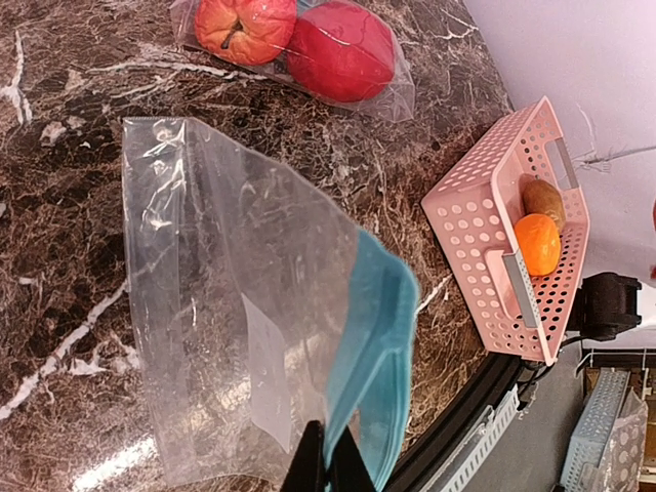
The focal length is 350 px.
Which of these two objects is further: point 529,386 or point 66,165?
point 529,386

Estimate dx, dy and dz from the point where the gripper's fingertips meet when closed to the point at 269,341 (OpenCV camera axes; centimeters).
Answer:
(-3.4, 0.5, 12.2)

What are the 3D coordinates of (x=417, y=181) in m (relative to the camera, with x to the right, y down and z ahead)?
(0.091, -0.061, 0.314)

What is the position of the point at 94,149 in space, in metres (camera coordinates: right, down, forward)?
(-0.126, -0.055, 0.165)

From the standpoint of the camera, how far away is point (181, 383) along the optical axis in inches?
7.08

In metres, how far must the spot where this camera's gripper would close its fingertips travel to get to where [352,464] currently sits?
0.03

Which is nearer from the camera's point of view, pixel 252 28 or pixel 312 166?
pixel 252 28

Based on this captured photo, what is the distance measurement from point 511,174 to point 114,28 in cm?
48.4

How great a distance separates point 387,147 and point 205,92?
0.16 meters

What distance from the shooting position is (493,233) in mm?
260

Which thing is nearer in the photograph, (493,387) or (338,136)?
(338,136)

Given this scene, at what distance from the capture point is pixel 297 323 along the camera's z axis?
0.749ft

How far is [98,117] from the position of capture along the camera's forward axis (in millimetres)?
167

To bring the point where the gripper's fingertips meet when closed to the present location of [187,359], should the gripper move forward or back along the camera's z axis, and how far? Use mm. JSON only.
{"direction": "forward", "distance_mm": 92}

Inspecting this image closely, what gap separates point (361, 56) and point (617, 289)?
0.43 m

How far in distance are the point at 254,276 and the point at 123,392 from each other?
0.11 meters

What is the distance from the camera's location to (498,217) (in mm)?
248

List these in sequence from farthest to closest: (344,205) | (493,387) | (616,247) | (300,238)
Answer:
(616,247) > (493,387) > (344,205) > (300,238)

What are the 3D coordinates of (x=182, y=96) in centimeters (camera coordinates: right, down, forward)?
(-8.6, -9.5, 19.7)

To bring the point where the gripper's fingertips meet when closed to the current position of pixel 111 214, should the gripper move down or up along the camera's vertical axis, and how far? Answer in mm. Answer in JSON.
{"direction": "up", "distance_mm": 72}

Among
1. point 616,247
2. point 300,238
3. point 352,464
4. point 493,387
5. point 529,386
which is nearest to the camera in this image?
point 352,464

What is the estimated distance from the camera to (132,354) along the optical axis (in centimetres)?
16.7

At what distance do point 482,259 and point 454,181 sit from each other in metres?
0.07

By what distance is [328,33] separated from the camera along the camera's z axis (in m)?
0.18

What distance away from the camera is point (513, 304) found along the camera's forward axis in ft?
0.94

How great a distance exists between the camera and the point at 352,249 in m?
0.26
